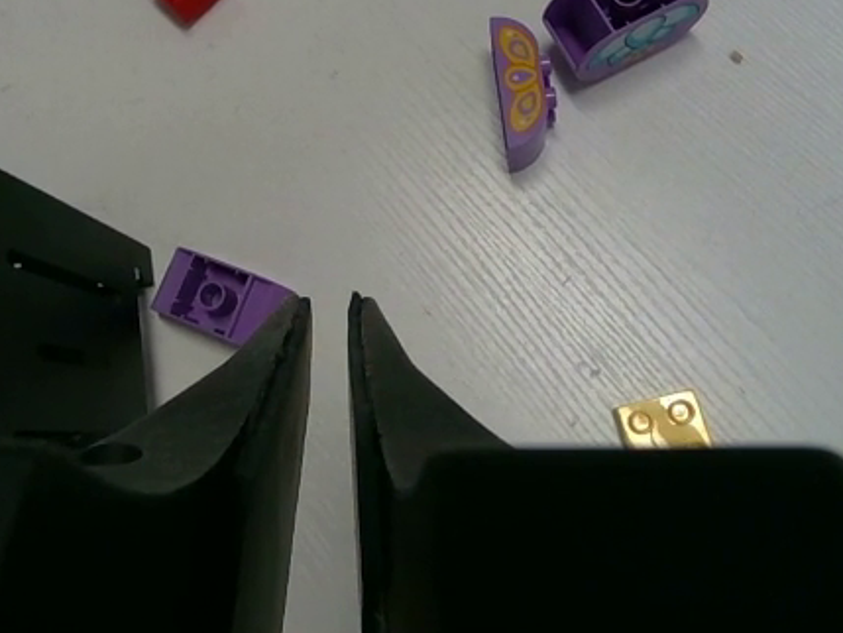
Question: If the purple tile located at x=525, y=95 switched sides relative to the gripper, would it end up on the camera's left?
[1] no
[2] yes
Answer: 2

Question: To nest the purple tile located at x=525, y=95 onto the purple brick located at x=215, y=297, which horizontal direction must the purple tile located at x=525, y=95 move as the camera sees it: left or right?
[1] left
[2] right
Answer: 1

